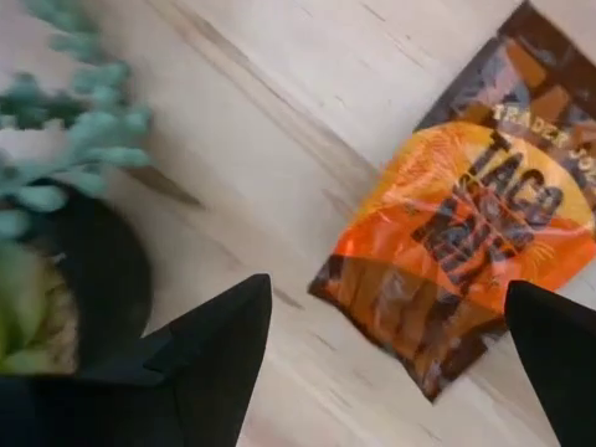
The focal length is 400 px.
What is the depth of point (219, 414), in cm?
7.4
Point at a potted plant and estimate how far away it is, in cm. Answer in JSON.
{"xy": [52, 271], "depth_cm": 12.2}
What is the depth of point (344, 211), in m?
0.16
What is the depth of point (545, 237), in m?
0.14
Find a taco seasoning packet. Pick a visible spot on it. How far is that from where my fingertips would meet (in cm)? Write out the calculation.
Where the fingertips would meet: at (393, 294), depth ≈ 10.9 cm
Taco seasoning packet: at (539, 159), depth ≈ 13.9 cm
Forward = object depth - fingertip depth = 13.9 - 10.9 = 3.0 cm
Right of the fingertips ≈ 5.4 cm
Down from the fingertips ≈ -4.2 cm
Distance = √(forward² + right² + down²) = √(3.0² + 5.4² + (-4.2)²) = 7.5 cm
